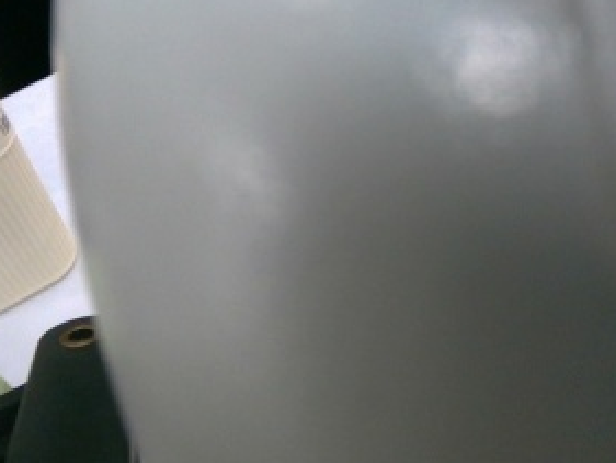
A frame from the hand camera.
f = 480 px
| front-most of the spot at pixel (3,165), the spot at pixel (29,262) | The spot at pixel (3,165). |
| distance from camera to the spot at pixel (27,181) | 0.282 meters. |
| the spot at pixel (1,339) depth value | 0.309 meters. |
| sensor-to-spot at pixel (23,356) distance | 0.302 meters. |
